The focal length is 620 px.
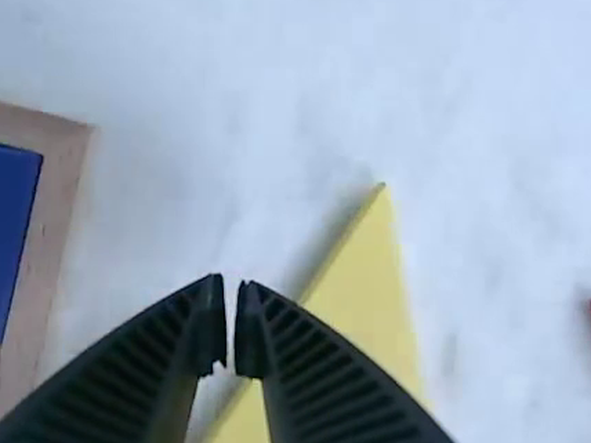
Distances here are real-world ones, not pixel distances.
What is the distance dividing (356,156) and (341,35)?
0.03 m

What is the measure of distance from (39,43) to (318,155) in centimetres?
7.6

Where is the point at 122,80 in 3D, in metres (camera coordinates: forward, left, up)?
(0.154, 0.044, 0.036)

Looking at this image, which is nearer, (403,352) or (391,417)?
(391,417)

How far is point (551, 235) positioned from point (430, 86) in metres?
0.05

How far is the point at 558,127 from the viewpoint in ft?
0.52

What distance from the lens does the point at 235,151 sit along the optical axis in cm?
15.6

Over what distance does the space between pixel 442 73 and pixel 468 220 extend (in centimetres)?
3.7

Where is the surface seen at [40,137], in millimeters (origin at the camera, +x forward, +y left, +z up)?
(153, 64, 21)

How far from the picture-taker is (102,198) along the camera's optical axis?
0.511 feet

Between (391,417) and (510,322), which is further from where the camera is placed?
(510,322)

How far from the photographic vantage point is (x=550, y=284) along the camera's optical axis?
161 mm

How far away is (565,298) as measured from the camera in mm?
162

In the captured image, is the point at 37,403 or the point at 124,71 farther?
the point at 124,71

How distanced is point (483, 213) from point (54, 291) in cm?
11.0

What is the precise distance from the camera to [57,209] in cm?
15.5

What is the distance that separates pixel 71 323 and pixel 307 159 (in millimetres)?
74

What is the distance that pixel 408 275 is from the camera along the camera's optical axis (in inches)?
6.29

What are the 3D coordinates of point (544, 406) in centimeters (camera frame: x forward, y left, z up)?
(16.4, -6.3, -4.7)

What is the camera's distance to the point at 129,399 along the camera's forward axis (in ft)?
0.30

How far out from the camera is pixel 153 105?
154 millimetres
